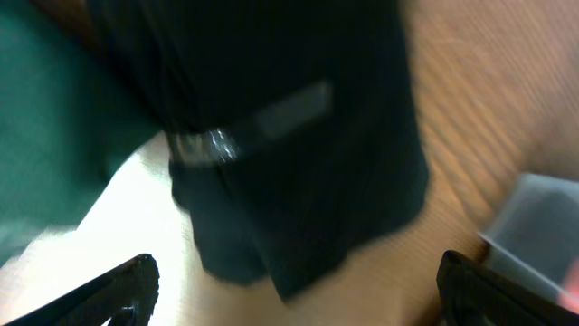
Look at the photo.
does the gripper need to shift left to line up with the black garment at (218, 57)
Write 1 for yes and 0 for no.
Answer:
1
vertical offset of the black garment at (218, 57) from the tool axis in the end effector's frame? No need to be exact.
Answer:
6 centimeters up
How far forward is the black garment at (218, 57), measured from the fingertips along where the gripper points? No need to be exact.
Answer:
4 centimeters
